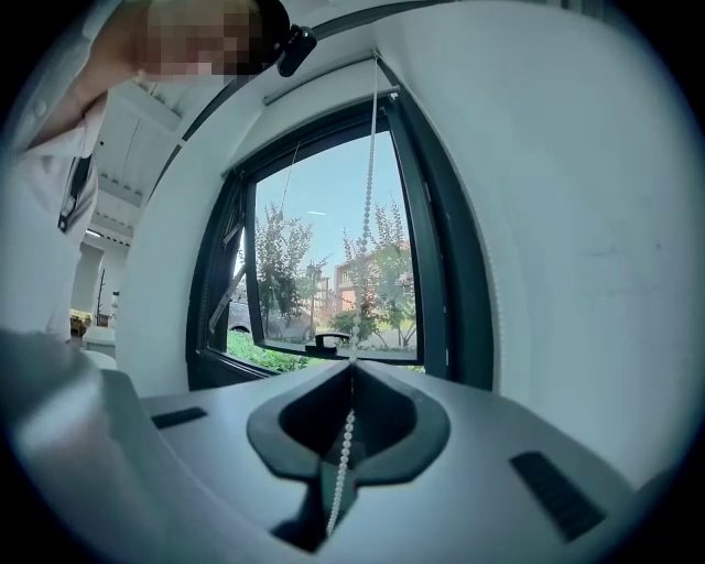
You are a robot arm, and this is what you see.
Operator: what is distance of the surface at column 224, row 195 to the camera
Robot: ~55.1 centimeters
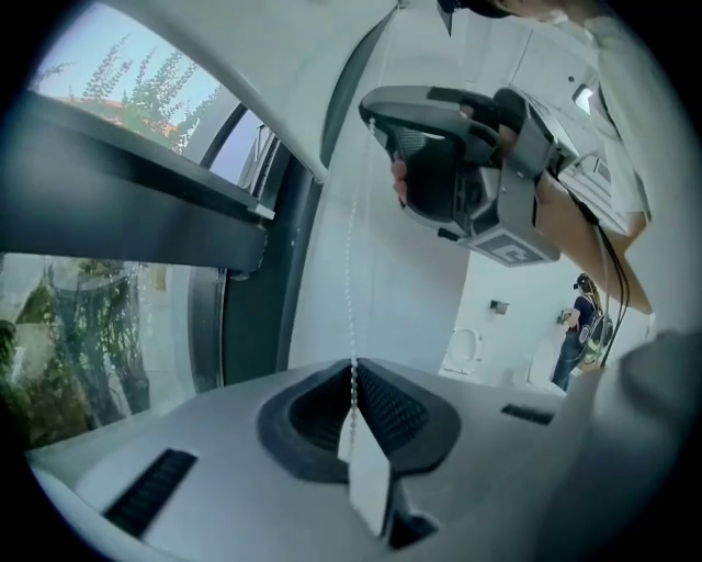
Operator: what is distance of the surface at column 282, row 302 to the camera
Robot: ~21.9 centimeters
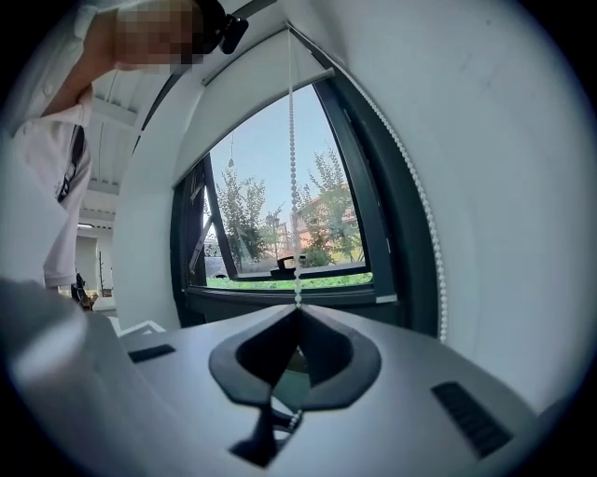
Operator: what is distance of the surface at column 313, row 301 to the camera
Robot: ~23.4 centimeters
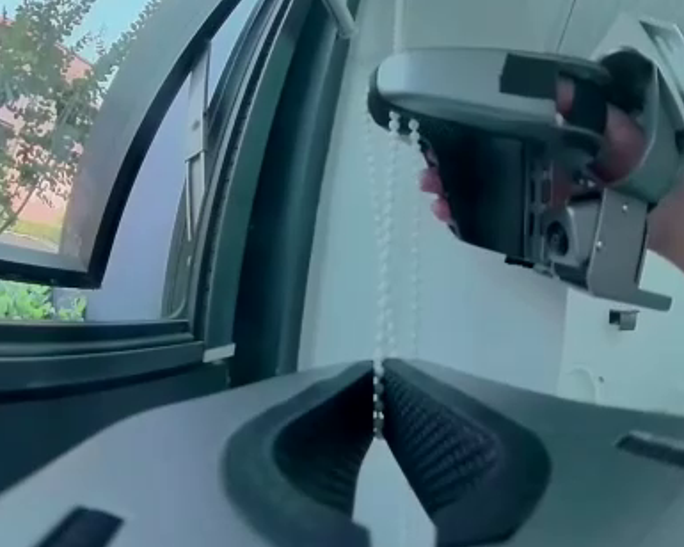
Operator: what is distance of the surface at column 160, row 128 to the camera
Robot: ~30.1 centimeters
